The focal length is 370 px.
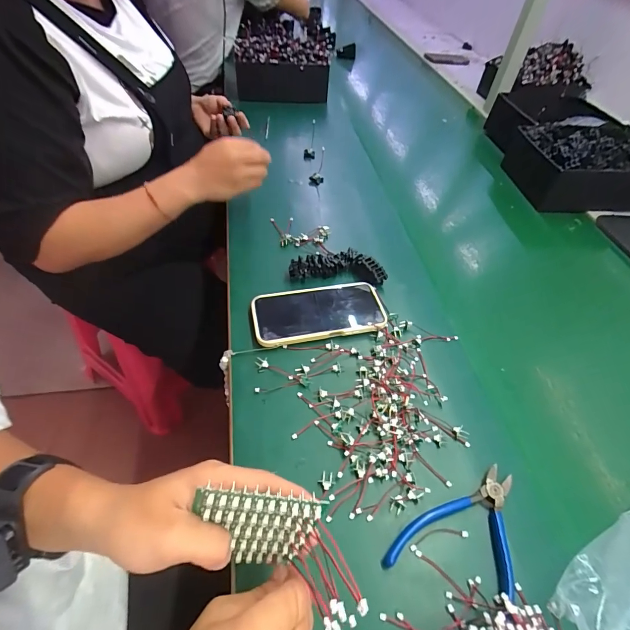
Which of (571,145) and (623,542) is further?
(571,145)

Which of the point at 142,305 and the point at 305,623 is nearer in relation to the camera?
the point at 305,623

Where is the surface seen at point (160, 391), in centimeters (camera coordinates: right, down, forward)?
(-43.3, 21.3, 102.8)

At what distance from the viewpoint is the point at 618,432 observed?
57.1cm

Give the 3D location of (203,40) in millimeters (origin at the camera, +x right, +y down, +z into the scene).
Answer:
(-354, -873, 1167)

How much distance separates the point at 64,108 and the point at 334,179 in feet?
1.42

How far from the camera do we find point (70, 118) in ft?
1.62

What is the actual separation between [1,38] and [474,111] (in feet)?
3.87

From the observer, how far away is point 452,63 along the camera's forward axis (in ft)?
4.84

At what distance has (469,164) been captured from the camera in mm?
1144

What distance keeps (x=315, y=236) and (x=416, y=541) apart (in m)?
0.43

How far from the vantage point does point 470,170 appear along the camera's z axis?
1.15 meters

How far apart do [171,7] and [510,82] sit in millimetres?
1007

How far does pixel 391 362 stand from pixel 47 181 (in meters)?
0.51

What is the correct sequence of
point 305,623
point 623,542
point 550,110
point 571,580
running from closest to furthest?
point 305,623 < point 571,580 < point 623,542 < point 550,110

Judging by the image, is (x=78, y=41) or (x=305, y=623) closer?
(x=305, y=623)

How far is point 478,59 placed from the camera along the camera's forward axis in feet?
5.09

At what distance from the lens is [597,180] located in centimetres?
69.8

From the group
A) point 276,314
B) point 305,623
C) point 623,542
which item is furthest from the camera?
point 276,314

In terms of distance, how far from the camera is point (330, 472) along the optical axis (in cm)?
36.0

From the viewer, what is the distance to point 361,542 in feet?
1.08

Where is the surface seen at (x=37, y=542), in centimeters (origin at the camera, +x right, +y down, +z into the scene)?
(-19.5, 16.0, 25.8)

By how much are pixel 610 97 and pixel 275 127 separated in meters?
1.04
